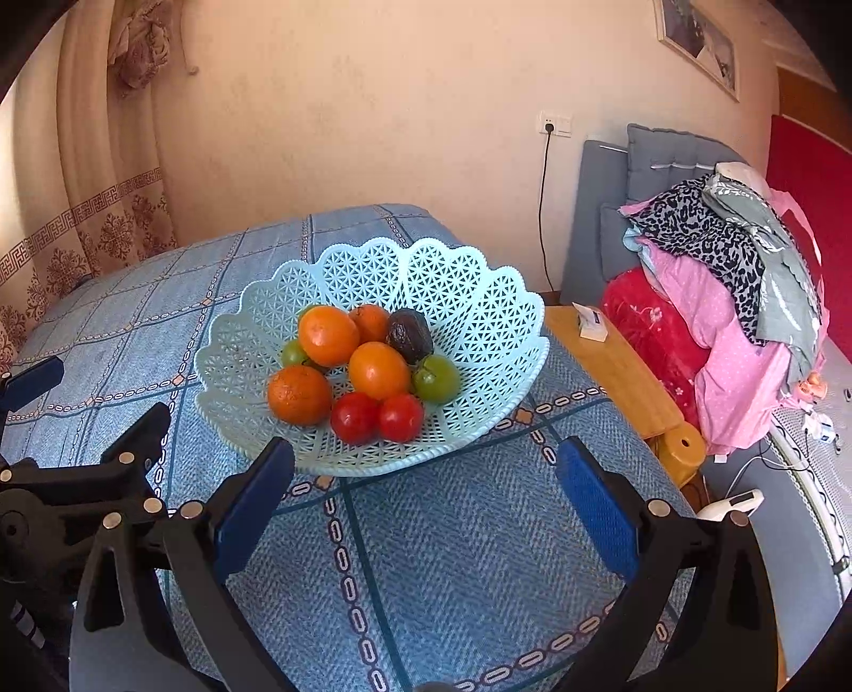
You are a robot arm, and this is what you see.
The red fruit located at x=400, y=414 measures 0.9 inches across.
